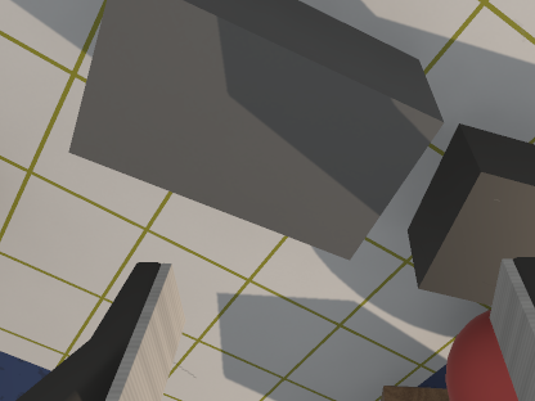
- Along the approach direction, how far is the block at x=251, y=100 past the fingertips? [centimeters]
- 0.6 centimeters in the pointing direction.
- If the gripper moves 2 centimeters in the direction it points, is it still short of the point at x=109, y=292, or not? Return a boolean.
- true
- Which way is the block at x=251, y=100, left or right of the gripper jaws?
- Left, judging by the image.
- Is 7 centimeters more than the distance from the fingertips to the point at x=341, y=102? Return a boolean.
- true
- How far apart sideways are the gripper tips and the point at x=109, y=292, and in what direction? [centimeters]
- It's 7.2 centimeters to the left.
